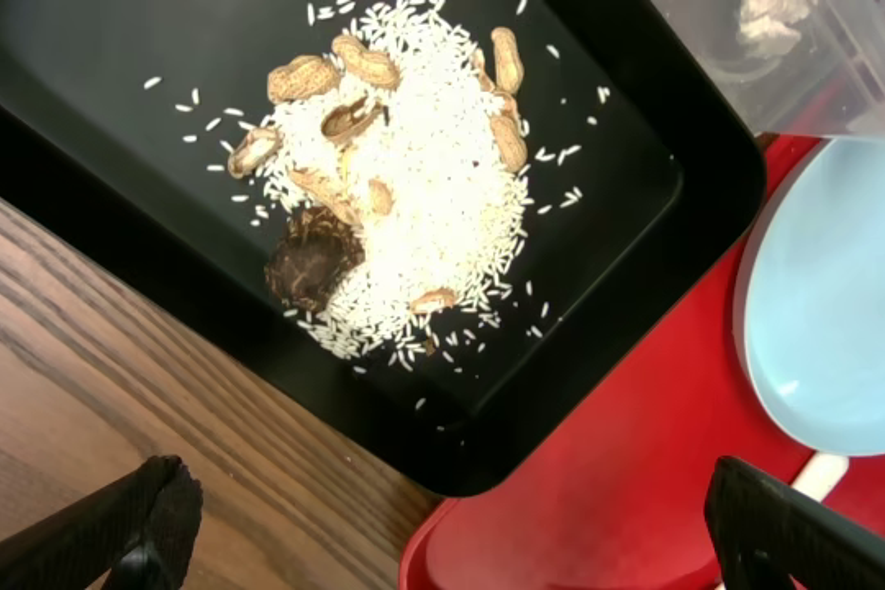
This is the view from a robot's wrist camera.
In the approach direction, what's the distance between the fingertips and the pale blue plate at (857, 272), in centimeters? 17.4 cm
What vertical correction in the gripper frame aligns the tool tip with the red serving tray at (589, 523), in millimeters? down: 164 mm
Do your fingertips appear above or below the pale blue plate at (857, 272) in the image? below
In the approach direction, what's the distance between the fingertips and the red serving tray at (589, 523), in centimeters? 13.2 cm
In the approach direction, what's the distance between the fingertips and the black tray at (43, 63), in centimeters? 13.3 cm
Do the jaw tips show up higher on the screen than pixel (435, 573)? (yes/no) yes
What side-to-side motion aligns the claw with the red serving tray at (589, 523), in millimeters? right: 74 mm
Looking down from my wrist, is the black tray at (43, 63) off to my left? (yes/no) yes
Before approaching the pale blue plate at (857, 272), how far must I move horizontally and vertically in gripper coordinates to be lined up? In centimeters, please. right: 20.4 cm, then down: 3.4 cm
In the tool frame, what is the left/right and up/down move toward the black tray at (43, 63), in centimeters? left: 14.5 cm, then up: 6.5 cm
